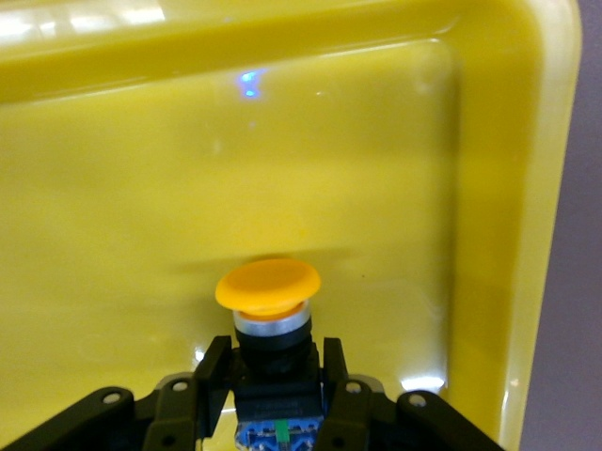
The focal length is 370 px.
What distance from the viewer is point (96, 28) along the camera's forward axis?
10.2 cm

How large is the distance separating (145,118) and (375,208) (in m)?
0.10

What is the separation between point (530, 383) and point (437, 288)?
0.306 ft

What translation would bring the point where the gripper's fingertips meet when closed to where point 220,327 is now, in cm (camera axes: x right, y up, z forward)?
(-2.8, 1.2, 0.8)

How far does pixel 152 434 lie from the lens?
0.09m

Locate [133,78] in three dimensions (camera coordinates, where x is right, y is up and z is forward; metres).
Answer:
(-0.058, 0.051, 0.123)

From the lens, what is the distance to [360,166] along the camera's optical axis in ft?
0.48

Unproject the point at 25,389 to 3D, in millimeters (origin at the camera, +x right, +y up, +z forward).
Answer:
(-135, -79, 176)

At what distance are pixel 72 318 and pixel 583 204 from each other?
0.776 ft

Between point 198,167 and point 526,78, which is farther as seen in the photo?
point 198,167

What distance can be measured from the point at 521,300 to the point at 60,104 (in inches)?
7.53

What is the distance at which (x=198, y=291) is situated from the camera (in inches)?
6.42

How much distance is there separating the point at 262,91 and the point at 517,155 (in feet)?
0.31

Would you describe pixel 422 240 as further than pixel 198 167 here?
Yes

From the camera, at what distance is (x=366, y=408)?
0.11 meters

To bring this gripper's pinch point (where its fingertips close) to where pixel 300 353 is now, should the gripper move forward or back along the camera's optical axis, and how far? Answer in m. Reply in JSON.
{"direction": "back", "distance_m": 0.027}

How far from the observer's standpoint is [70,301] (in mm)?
159

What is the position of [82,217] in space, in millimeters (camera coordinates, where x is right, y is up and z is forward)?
(-89, 4, 145)

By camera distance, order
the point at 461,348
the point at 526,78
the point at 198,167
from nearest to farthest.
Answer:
the point at 526,78, the point at 198,167, the point at 461,348

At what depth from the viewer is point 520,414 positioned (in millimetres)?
173

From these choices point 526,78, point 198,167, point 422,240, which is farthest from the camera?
point 422,240

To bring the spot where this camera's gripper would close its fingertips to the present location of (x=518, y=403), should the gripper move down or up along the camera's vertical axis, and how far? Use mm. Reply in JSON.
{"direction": "down", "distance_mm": 23}

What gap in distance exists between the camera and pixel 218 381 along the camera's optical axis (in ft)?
0.45

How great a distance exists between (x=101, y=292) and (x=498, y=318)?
173 mm

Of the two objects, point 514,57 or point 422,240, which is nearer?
point 514,57

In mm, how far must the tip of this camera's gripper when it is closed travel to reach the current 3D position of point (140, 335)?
66

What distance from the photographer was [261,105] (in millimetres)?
134
